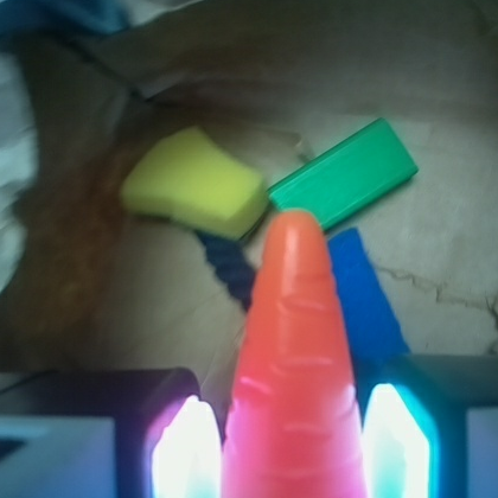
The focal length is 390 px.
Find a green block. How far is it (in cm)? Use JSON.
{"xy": [371, 161], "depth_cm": 17.2}
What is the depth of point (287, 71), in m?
0.175
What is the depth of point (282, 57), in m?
0.168
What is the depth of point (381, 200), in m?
0.180
